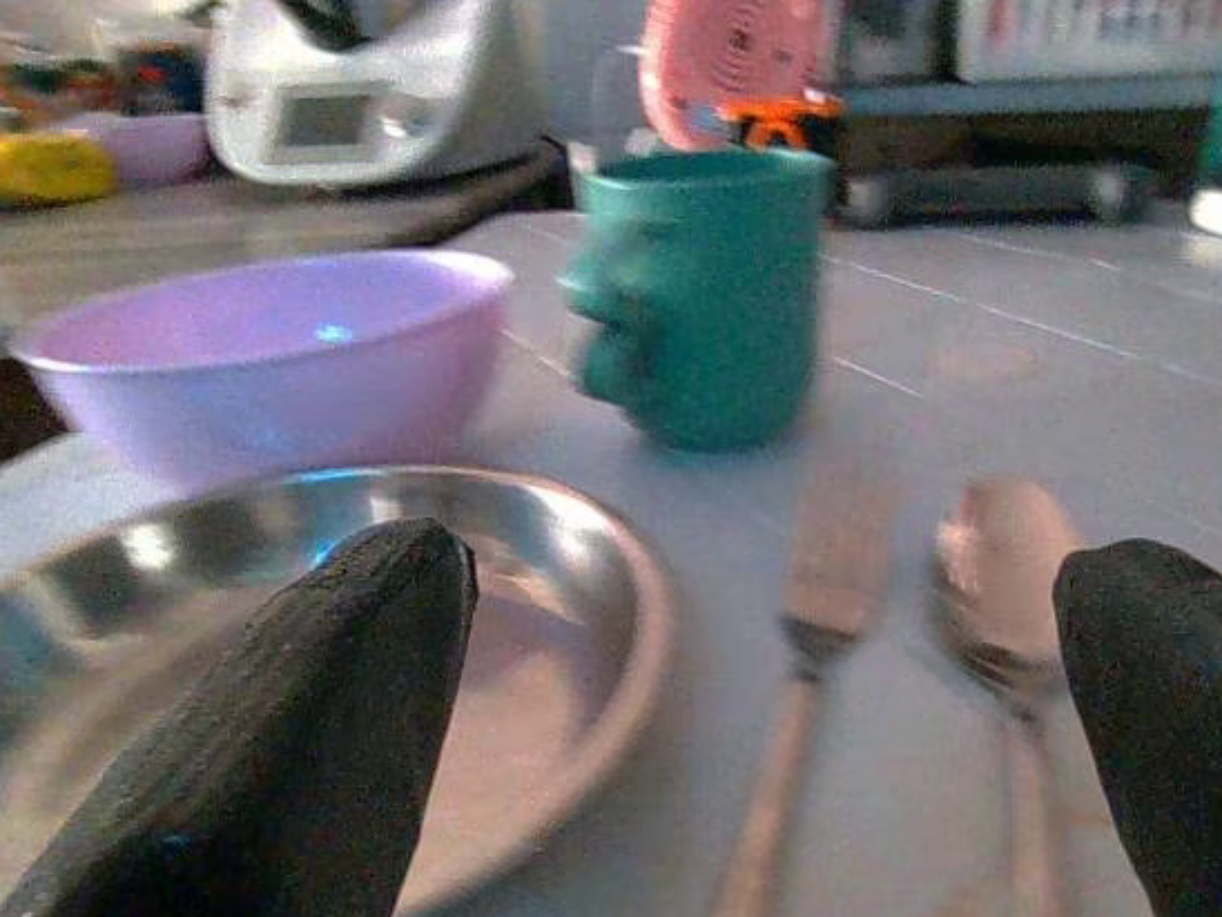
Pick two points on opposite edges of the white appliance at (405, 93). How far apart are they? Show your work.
True size ≈ 30.8 cm
Endpoints: (206, 93), (536, 93)
Apparent size = 536 - 206 = 330 px
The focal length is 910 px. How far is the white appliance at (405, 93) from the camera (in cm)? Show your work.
Depth = focal length · true size / apparent size = 910 · 30.8 / 330 = 84.9 cm
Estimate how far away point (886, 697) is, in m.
0.19
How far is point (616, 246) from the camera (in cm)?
27.5
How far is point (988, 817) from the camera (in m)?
0.16
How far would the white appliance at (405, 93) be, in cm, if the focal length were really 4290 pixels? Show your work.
Depth = focal length · true size / apparent size = 4290 · 30.8 / 330 = 400.4 cm
